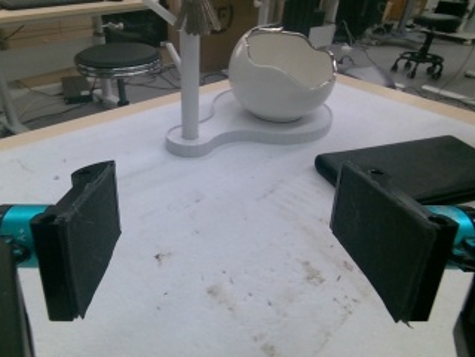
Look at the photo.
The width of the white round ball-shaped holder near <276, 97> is 12.4 cm.
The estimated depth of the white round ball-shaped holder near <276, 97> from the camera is 37.7 cm.
